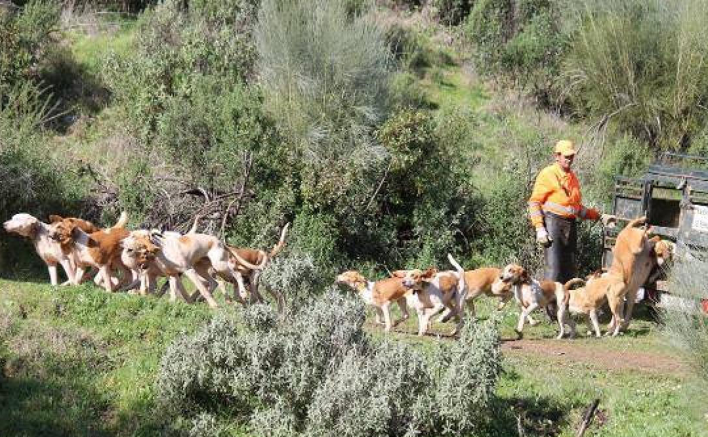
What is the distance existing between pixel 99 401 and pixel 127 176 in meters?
9.12

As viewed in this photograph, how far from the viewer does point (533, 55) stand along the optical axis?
2727 cm

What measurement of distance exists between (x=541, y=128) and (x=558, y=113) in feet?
4.25

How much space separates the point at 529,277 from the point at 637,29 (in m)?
12.5

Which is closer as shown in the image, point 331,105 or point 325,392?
point 325,392

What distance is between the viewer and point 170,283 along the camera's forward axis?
45.8ft

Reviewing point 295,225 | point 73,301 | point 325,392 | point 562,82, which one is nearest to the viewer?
point 325,392

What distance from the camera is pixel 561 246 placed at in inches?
562

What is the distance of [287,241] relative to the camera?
60.1ft

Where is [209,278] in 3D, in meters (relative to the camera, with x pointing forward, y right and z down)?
(14.02, -2.10, 0.87)

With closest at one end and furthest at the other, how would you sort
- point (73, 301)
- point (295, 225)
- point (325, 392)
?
point (325, 392)
point (73, 301)
point (295, 225)

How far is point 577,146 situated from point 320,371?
1537 centimetres

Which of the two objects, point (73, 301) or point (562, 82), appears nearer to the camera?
point (73, 301)

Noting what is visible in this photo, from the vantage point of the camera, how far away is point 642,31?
23.5 meters

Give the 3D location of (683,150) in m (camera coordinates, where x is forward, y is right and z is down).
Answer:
(23.55, 8.08, -1.67)

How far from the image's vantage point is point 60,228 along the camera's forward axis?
44.5ft

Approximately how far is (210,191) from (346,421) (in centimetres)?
1047

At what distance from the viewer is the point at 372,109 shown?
2116 cm

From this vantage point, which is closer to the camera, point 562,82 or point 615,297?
point 615,297

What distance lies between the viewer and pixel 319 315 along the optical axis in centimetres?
1124

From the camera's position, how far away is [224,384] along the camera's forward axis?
10.8 m

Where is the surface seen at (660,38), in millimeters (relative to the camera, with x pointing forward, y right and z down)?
(23331, 7443, -4375)

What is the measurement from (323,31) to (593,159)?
719 cm
